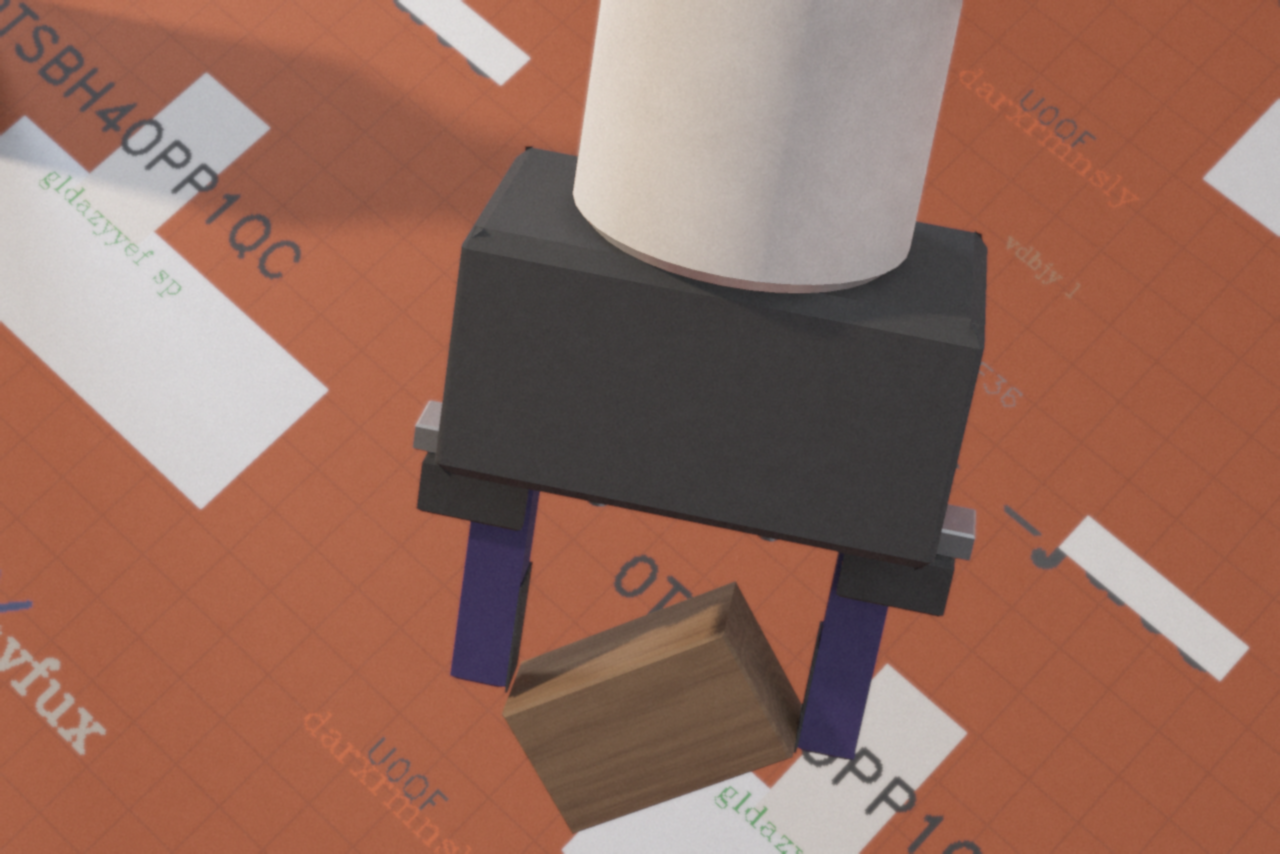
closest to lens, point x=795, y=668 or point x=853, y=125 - point x=853, y=125
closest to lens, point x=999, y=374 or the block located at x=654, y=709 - the block located at x=654, y=709
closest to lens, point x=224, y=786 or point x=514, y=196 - point x=514, y=196
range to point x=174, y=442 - 745 mm
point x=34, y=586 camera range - 727 mm
